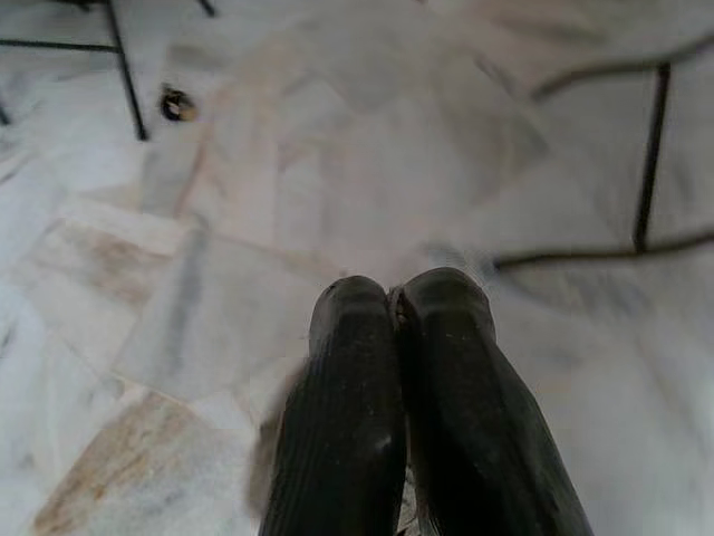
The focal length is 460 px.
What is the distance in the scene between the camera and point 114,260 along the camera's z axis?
907 mm

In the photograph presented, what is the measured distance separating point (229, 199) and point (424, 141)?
41.2cm

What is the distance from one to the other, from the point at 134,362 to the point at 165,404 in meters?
0.106

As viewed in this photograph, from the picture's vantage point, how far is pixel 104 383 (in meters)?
0.805

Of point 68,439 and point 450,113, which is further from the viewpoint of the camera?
point 450,113

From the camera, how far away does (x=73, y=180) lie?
101.2 cm

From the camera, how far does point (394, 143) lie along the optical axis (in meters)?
0.911

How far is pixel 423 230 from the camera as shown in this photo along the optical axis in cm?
83.3

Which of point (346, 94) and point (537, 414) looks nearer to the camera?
point (537, 414)

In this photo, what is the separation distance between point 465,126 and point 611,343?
48.3 cm

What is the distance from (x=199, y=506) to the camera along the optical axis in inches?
27.33

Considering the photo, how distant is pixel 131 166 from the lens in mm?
1002

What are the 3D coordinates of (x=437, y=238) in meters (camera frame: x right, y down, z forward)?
(0.138, -0.053, 0.825)

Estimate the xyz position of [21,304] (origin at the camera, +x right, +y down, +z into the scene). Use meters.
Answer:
(-0.681, 0.074, 0.897)

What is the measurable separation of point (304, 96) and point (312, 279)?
0.442 metres

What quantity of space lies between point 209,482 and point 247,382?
162mm

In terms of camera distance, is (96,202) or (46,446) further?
(96,202)

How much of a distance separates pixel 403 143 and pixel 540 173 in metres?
0.270

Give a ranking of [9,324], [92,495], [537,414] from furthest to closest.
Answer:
1. [9,324]
2. [92,495]
3. [537,414]

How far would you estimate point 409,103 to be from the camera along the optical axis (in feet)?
3.102

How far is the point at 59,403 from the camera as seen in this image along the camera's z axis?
802mm

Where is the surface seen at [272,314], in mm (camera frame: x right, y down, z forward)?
(-160, 84, 809)

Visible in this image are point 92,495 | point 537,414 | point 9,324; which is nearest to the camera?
point 537,414
